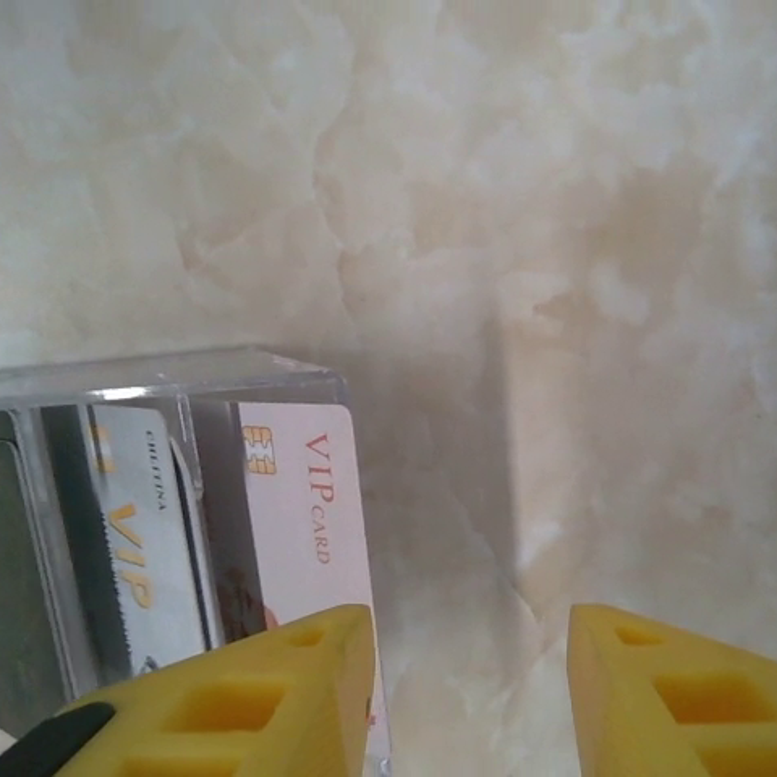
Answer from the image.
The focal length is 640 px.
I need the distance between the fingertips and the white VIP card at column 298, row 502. Around 0.065 m.
